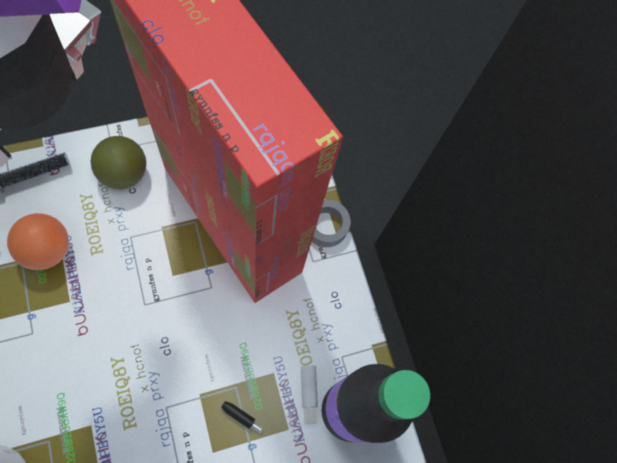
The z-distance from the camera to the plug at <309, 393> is 23.3 inches.
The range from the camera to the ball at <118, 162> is 23.9 inches.
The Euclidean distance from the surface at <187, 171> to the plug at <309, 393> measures 9.7 inches.
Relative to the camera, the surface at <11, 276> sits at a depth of 24.2 inches.
